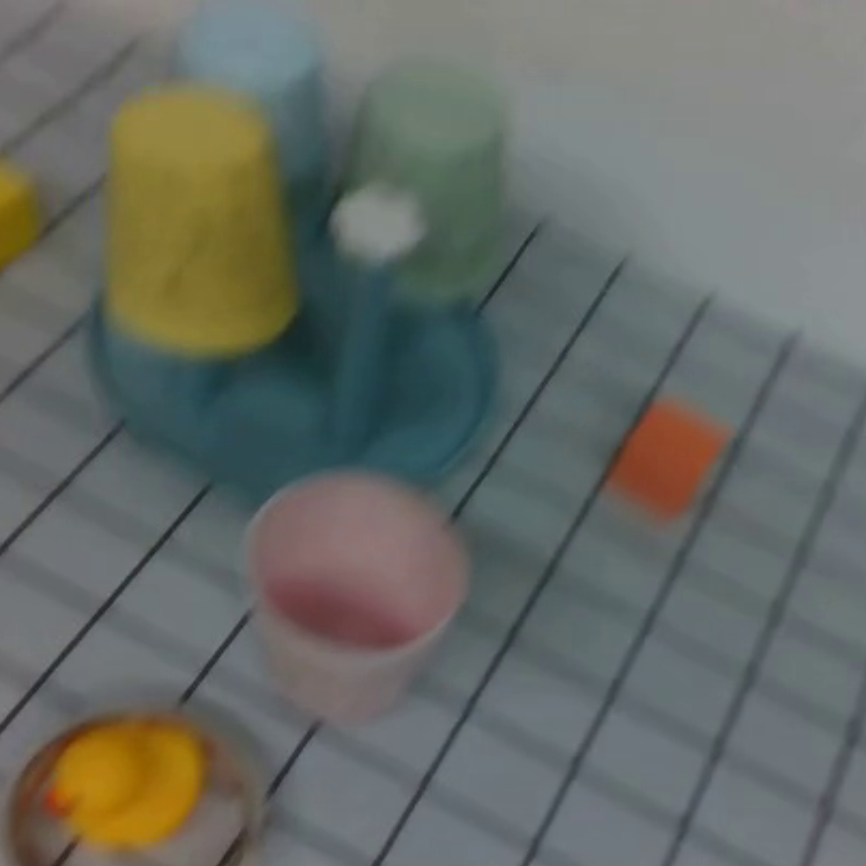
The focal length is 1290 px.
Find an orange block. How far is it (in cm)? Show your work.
Position in the image: (671, 450)
Endpoints: (639, 504), (693, 413)
Size in pixels = √((693 - 639)² + (504 - 413)²) = 106 px
Actual size ≈ 4.9 cm
Distance from the camera = focal length · actual size / size in pixels = 1290 · 4.9 / 106 = 59.6 cm
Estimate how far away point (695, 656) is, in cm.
54.9
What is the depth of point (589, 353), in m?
0.63
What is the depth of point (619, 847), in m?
0.49
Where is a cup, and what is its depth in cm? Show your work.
Position in the image: (357, 564)
Endpoints: (329, 474), (395, 698)
Size in pixels = √((395 - 329)² + (698 - 474)²) = 234 px
Actual size ≈ 8.7 cm
Distance from the camera = focal length · actual size / size in pixels = 1290 · 8.7 / 234 = 48.0 cm
